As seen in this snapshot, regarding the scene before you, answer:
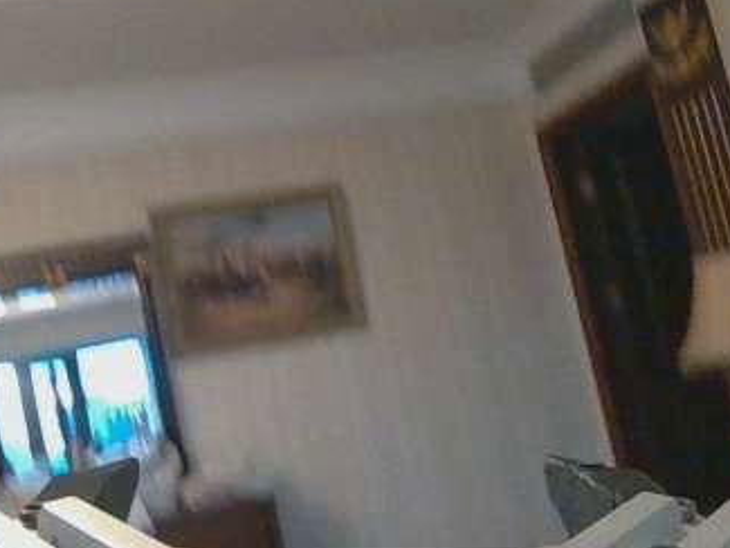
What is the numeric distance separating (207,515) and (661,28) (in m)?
2.28

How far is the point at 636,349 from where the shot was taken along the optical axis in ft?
12.59

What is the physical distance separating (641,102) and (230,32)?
5.118 ft

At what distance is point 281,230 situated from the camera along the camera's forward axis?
366.2 centimetres

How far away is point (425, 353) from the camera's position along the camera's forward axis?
12.347ft

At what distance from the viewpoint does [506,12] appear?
12.075ft

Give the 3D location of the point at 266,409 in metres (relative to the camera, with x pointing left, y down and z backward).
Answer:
(0.397, 0.542, -3.519)

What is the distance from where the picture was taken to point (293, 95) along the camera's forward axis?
3784mm

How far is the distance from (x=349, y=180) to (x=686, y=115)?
1.36 m

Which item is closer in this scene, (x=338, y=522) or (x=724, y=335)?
(x=724, y=335)

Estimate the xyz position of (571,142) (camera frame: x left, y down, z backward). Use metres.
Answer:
(-0.886, -0.568, -3.899)

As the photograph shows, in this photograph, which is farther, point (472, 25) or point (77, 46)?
point (472, 25)

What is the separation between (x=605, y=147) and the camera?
384.5 centimetres

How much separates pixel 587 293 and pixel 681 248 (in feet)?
1.68

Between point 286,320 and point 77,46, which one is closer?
point 77,46

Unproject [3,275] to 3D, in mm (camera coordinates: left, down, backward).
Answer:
(1371, 5, -3261)

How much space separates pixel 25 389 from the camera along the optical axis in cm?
321.8

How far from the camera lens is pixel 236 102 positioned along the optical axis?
3700mm

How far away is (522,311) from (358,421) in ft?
2.93

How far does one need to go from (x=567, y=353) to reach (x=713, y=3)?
63.74 inches

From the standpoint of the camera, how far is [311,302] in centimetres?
364.7
